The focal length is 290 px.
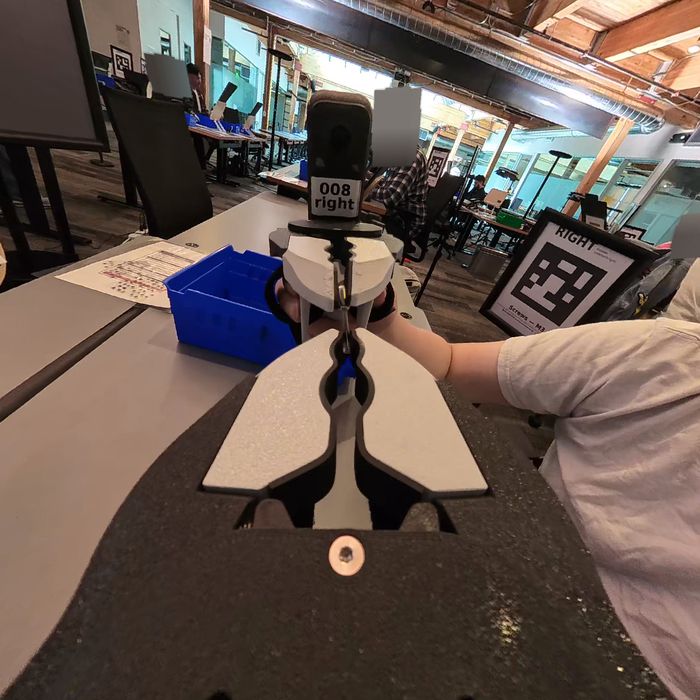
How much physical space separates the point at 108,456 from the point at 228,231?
904 mm

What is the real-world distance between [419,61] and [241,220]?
5.581 m

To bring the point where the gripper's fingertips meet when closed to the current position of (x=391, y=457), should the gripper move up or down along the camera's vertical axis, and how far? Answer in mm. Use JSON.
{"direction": "down", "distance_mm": 34}

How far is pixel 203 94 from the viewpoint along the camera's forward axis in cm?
442.4

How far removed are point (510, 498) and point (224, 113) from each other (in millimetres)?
5712

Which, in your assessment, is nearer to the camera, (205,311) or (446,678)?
(446,678)

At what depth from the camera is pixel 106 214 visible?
2.568 metres

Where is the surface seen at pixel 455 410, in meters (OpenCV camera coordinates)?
(0.030, 0.018, 0.085)

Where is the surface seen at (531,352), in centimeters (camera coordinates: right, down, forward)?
(24.0, 0.3, 38.9)

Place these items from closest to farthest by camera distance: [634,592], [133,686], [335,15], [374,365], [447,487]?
[133,686] < [447,487] < [374,365] < [634,592] < [335,15]

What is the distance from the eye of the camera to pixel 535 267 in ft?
2.489

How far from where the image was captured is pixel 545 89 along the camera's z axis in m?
4.822

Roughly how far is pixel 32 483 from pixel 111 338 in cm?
22.2

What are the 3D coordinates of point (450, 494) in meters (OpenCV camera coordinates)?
(0.022, 0.031, 0.063)

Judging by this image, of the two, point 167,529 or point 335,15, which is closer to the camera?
point 167,529

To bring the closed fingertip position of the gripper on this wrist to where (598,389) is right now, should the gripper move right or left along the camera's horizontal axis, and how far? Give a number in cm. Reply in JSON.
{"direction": "right", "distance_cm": 29.5}

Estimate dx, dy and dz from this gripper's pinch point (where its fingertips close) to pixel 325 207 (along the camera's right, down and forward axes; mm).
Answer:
(-20, -110, 98)

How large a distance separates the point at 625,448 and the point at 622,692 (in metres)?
0.408

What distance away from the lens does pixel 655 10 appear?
3.647 meters

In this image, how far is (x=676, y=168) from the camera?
4963mm

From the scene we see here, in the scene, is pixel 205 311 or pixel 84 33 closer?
pixel 205 311

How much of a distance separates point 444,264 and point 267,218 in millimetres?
3546

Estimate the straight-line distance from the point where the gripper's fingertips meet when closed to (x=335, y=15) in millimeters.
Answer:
6509

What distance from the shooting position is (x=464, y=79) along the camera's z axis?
4.772 metres

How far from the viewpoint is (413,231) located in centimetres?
222.0

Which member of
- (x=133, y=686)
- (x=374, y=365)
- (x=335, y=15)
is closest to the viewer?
(x=133, y=686)

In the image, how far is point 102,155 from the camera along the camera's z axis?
3.931 meters
